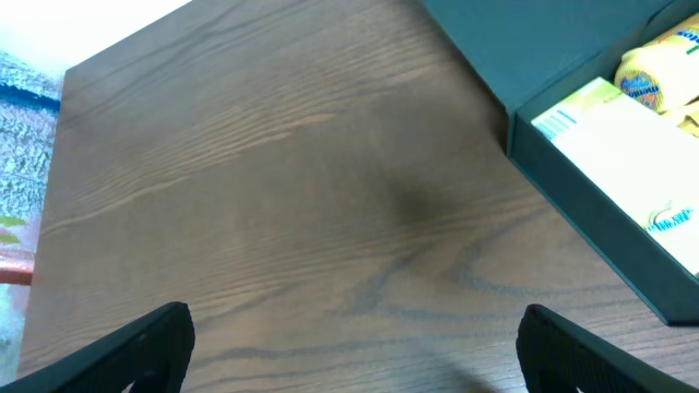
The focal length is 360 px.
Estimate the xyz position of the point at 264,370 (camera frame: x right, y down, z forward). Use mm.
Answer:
(-90, 176, 357)

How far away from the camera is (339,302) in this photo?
0.353m

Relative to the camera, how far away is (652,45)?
272 millimetres

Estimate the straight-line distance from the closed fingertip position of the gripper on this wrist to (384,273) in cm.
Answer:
25.6

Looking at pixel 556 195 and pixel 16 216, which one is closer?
pixel 556 195

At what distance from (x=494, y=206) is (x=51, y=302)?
1.956 feet

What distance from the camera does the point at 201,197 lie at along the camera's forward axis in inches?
18.01

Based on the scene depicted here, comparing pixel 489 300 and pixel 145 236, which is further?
pixel 145 236

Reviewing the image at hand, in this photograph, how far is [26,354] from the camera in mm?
479

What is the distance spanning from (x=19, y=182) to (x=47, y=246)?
11.3cm

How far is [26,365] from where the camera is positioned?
18.65 inches

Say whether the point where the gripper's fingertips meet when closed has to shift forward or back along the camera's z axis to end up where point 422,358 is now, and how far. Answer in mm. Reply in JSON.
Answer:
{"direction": "forward", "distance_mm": 216}

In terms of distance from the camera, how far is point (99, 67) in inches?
25.03

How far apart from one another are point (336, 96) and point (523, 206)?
24.7cm

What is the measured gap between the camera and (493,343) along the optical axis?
0.297 m

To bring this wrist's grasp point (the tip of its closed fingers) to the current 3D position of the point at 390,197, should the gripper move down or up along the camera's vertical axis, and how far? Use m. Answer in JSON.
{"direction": "up", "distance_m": 0.034}

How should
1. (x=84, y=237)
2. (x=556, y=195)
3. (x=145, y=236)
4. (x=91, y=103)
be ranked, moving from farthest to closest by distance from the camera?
(x=91, y=103) → (x=84, y=237) → (x=145, y=236) → (x=556, y=195)

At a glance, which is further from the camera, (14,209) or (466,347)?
(14,209)

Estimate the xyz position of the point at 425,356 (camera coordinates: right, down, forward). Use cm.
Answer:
(6.3, 14.0, 31.1)

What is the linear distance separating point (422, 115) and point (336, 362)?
26.8 cm

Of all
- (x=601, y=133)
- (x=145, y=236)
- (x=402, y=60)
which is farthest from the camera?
(x=145, y=236)

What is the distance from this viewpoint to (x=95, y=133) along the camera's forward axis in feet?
1.896

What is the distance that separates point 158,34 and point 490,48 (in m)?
0.570

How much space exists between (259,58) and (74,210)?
0.366 meters

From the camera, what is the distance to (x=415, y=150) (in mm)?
377

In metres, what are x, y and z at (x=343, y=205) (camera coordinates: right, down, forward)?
(-0.011, 0.009, 0.384)

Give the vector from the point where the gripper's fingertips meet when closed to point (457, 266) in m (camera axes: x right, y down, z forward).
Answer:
(0.096, 0.031, 0.231)
